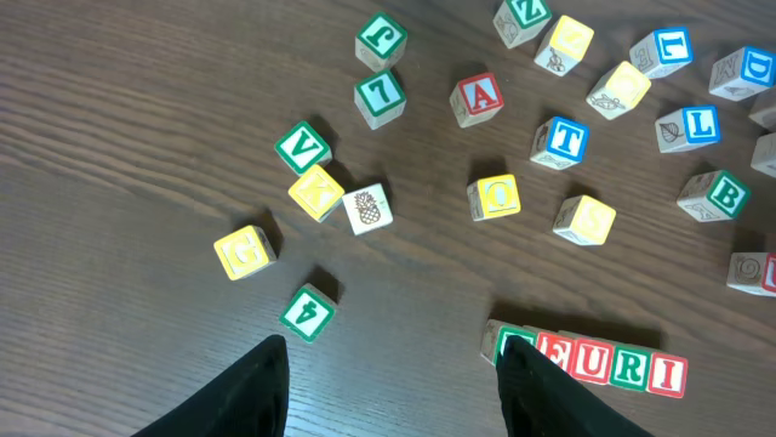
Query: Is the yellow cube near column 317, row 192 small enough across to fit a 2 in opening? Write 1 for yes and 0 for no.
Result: 1
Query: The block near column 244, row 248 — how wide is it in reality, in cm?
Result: Approximately 3.4 cm.
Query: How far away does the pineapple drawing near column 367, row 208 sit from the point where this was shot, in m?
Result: Depth: 0.287 m.
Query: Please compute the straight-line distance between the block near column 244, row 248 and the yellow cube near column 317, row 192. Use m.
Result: Around 0.064 m.
